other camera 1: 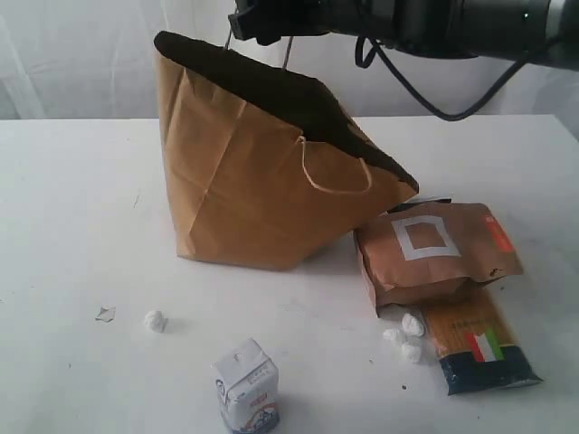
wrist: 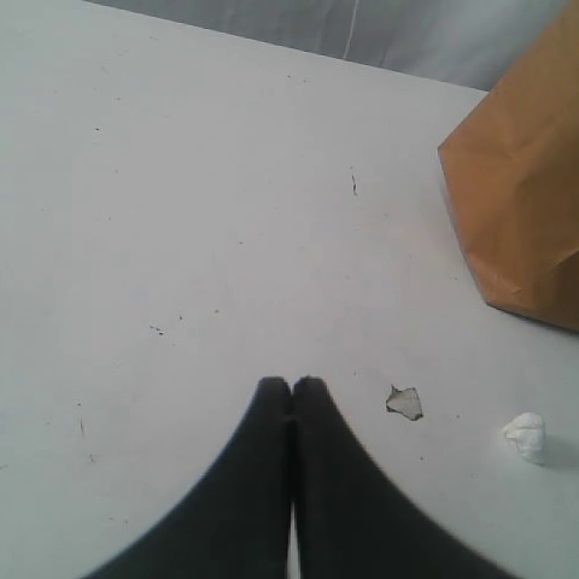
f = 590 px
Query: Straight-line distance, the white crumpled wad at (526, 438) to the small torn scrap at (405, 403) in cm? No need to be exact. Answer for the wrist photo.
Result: 6
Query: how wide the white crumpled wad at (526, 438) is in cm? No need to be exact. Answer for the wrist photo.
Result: 2
